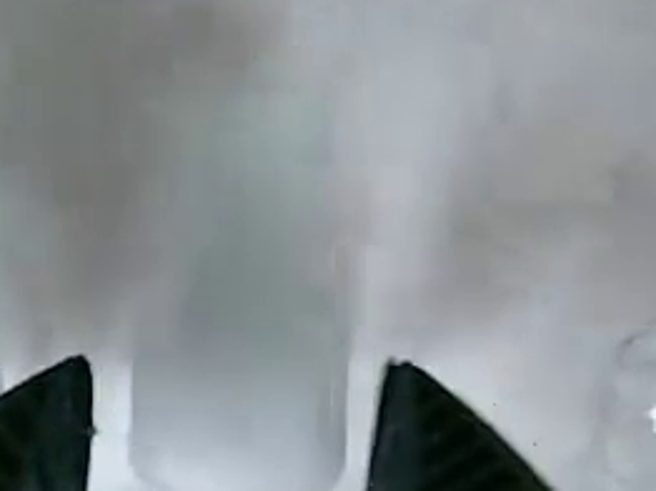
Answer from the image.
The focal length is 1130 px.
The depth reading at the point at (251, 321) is 149 millimeters.
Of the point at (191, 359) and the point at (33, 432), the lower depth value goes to the point at (33, 432).
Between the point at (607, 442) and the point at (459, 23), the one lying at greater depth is the point at (607, 442).
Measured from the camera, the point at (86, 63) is 133 millimeters away.
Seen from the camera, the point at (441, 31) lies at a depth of 140 millimeters.
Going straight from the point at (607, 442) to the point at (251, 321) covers 55 millimeters.
